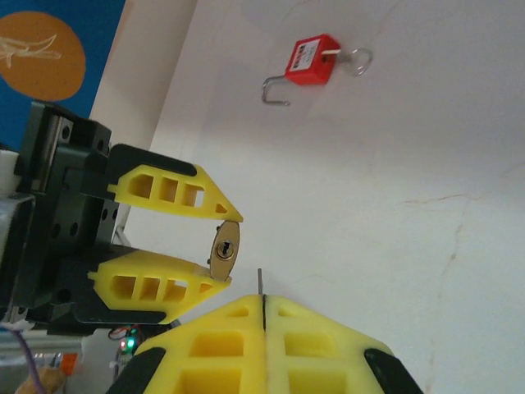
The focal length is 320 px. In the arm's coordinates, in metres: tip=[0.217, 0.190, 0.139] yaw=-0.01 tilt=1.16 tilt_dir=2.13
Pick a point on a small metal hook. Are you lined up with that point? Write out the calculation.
Small metal hook: pixel (274, 80)
Spot straight below the gripper: (455, 324)
Offset right in the picture ≈ -0.137 m
Offset up in the picture ≈ 0.265 m
Picture right, in the arm's axes = (cos(yaw), sin(yaw)) = (cos(-0.01), sin(-0.01)) = (1.000, -0.010)
Picture up, in the arm's axes = (-sin(yaw), cos(yaw)) = (0.010, 1.000)
Move = offset right · picture right + offset up · picture up = -0.137 · (1.000, -0.010) + 0.265 · (0.010, 1.000) = (-0.134, 0.266) m
Target = tip + move = (0.217, 0.190) + (-0.134, 0.266) = (0.083, 0.456) m
Length of the move = √((-0.134)² + 0.266²) = 0.298 m
Lined up (within 0.02 m)? 0.298 ≥ 0.02, so no
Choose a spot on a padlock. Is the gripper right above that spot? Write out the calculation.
Padlock: pixel (316, 55)
Spot straight below the gripper: (455, 324)
Offset right in the picture ≈ -0.057 m
Offset up in the picture ≈ 0.222 m
Picture right, in the arm's axes = (cos(yaw), sin(yaw)) = (cos(-0.01), sin(-0.01)) = (1.000, -0.010)
Picture up, in the arm's axes = (-sin(yaw), cos(yaw)) = (0.010, 1.000)
Move = offset right · picture right + offset up · picture up = -0.057 · (1.000, -0.010) + 0.222 · (0.010, 1.000) = (-0.055, 0.223) m
Target = tip + move = (0.217, 0.190) + (-0.055, 0.223) = (0.162, 0.413) m
Length of the move = √((-0.055)² + 0.223²) = 0.230 m
Lined up (within 0.02 m)? 0.230 ≥ 0.02, so no
